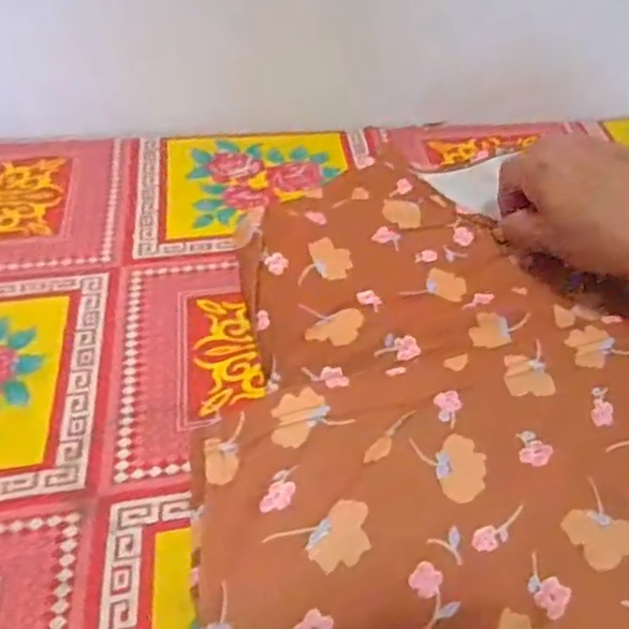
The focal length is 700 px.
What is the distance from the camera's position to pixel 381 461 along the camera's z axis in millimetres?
289

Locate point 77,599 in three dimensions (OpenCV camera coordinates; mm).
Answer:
(-82, 104, 271)

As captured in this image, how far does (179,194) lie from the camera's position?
45.9cm

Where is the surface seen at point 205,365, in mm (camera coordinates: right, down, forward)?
(-49, 26, 353)

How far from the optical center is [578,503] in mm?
269

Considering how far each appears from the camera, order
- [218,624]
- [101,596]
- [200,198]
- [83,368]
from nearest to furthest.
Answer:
[218,624] < [101,596] < [83,368] < [200,198]

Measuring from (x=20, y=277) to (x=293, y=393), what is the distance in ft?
0.588

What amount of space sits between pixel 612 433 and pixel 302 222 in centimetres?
20.6

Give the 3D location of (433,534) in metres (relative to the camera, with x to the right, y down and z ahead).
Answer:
(0.047, 0.086, 0.265)

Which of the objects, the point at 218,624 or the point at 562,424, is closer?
the point at 218,624

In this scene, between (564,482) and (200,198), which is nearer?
(564,482)

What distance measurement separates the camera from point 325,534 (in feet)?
0.855

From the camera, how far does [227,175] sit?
473 millimetres

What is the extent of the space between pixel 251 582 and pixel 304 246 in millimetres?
195

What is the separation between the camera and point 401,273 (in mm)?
387

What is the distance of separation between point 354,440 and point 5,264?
23.0 cm

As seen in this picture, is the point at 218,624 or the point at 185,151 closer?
the point at 218,624

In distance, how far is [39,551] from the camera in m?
0.286

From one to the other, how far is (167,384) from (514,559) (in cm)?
18.0

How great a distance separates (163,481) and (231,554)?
0.058m

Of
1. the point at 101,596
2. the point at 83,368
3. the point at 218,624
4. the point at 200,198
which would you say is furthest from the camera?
the point at 200,198

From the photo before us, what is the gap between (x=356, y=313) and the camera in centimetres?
35.5

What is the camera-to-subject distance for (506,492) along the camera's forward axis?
27.3cm
